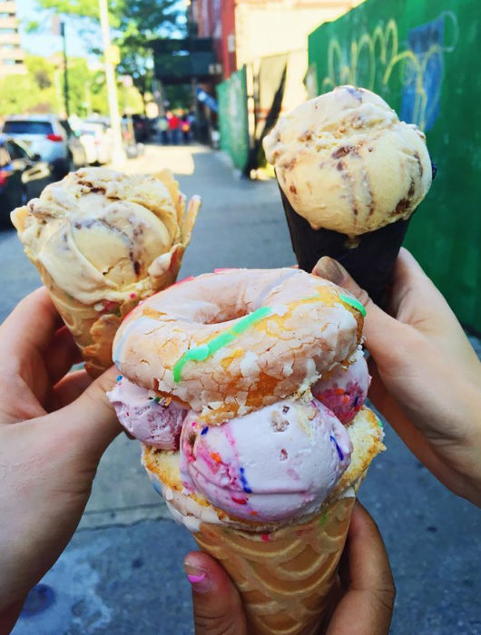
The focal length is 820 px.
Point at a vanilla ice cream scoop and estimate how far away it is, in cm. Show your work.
Location: (105, 248)
Edges: (71, 331), (138, 175)
Apparent size = sqrt((138 - 71)^2 + (331 - 175)^2) = 170 px
True size ≈ 7.3 cm
Distance = focal length * true size / apparent size = 820 * 7.3 / 170 = 35.2 cm
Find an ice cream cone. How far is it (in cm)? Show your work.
Location: (275, 549)
Edges: (195, 540), (344, 538)
Apparent size = sqrt((344 - 195)^2 + (540 - 538)^2) = 149 px
True size ≈ 5.7 cm
Distance = focal length * true size / apparent size = 820 * 5.7 / 149 = 31.4 cm
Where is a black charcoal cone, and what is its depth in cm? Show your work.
Location: (351, 258)
Edges: (289, 229), (393, 266)
Apparent size = sqrt((393 - 289)^2 + (266 - 229)^2) = 110 px
True size ≈ 4.8 cm
Distance = focal length * true size / apparent size = 820 * 4.8 / 110 = 35.8 cm
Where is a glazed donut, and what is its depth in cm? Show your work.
Location: (239, 339)
Edges: (113, 357), (362, 319)
Apparent size = sqrt((362 - 113)^2 + (357 - 319)^2) = 252 px
True size ≈ 8.6 cm
Distance = focal length * true size / apparent size = 820 * 8.6 / 252 = 28.0 cm
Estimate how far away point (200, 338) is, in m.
0.28
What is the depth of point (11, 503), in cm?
31.6
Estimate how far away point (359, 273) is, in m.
0.36
